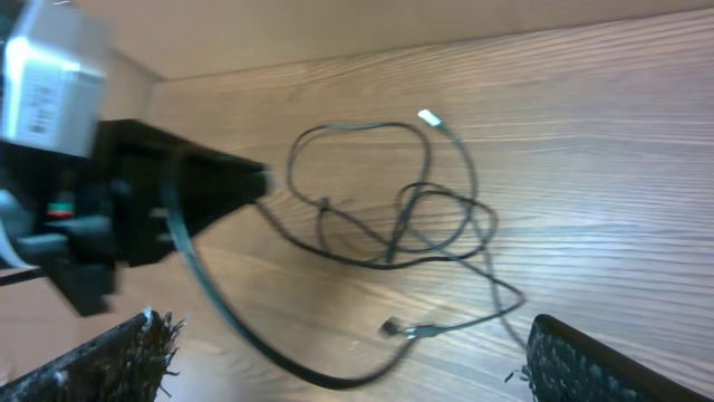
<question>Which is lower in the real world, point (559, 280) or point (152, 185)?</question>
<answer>Point (559, 280) is lower.</answer>
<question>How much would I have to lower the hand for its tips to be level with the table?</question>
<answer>I'd estimate 392 mm.</answer>
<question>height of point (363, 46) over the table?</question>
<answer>It's 17 mm up.</answer>
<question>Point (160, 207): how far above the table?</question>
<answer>Its height is 367 mm.</answer>
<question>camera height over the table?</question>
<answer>The camera is at 481 mm.</answer>
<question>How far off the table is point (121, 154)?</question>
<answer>Its height is 388 mm.</answer>
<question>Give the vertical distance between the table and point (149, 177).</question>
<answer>Its height is 376 mm.</answer>
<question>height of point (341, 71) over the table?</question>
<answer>It's 0 mm up.</answer>
